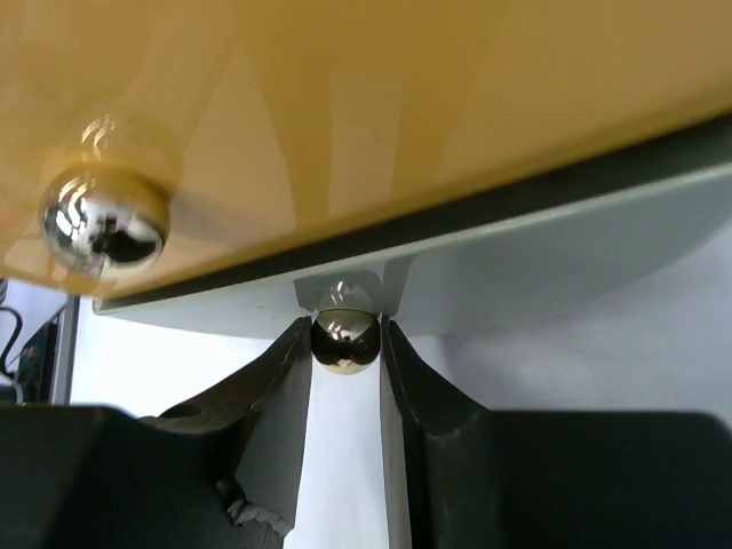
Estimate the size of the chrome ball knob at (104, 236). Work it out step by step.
Real size ≈ 2.2 cm
Opposite edges: (104, 167), (104, 278)
Apparent size = 278 - 167 = 111 px
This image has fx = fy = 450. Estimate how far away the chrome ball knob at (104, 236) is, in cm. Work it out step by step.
Depth = focal length * real size / apparent size = 450 * 2.2 / 111 = 8.9 cm
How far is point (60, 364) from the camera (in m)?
0.435
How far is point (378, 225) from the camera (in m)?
0.104
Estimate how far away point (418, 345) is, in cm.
19.4
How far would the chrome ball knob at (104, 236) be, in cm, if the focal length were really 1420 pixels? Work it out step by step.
Depth = focal length * real size / apparent size = 1420 * 2.2 / 111 = 28.1 cm
